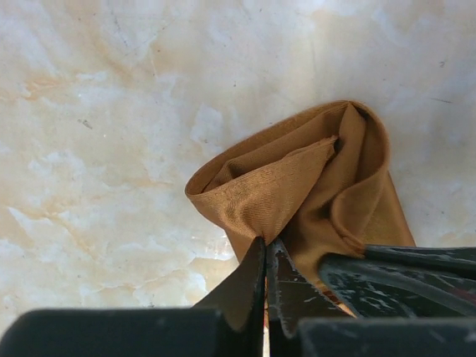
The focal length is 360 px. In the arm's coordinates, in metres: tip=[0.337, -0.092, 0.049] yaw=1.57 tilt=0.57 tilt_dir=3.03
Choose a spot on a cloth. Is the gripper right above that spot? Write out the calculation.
Cloth: pixel (297, 186)
Where the gripper would land: (263, 219)
Error right in the image ≈ 0.011 m
Error up in the image ≈ 0.027 m
Image right, in the arm's axes = (cos(yaw), sin(yaw)) = (cos(1.57), sin(1.57)) = (0.001, 1.000)
Image up, in the arm's axes = (-sin(yaw), cos(yaw)) = (-1.000, 0.001)
Move = error right · image right + error up · image up = 0.011 · (0.001, 1.000) + 0.027 · (-1.000, 0.001) = (-0.027, 0.011) m
Goal = tip + move = (0.337, -0.092) + (-0.027, 0.011) = (0.310, -0.081) m
Length of the move = √((-0.027)² + 0.011²) = 0.029 m
Lined up (within 0.02 m)? 0.029 ≥ 0.02, so no
